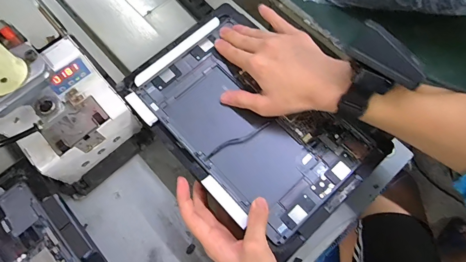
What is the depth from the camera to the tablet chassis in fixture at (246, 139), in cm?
39.7
